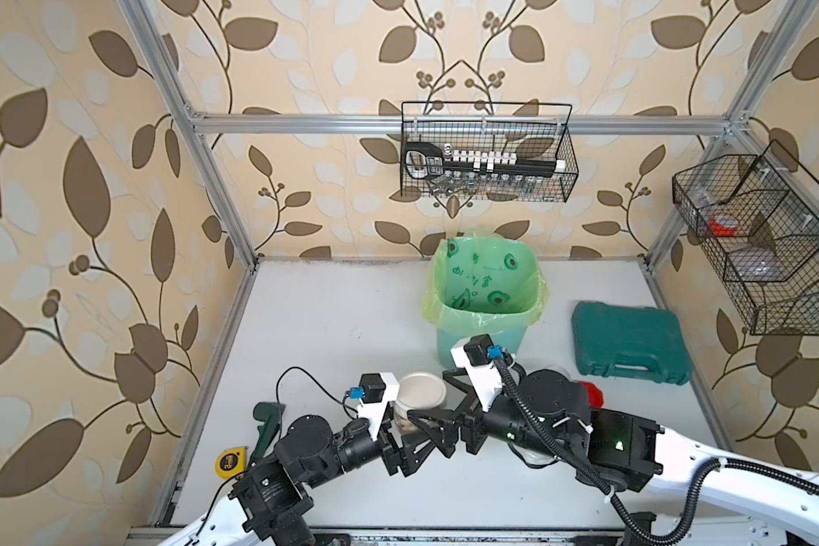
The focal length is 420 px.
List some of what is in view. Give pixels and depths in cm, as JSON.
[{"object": "yellow-green bin liner bag", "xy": [479, 287], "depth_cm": 100.3}, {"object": "green plastic tool case", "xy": [637, 342], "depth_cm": 98.3}]
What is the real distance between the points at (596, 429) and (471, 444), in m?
0.152
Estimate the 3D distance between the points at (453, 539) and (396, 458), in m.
0.318
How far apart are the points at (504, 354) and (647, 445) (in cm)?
18.4
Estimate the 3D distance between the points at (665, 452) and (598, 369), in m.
0.510
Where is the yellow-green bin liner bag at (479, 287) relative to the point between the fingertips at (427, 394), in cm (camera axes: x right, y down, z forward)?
12.5, -17.1, 38.7
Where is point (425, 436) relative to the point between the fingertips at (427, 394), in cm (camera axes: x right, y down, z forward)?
-0.2, 5.3, -2.7
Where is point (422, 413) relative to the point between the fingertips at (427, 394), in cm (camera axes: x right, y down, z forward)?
-0.7, 1.2, -6.1
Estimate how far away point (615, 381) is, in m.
0.977
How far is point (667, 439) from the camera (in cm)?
47.0
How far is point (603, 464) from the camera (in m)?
0.467
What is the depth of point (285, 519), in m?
0.537
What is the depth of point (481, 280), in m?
0.991
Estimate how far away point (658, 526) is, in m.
0.642
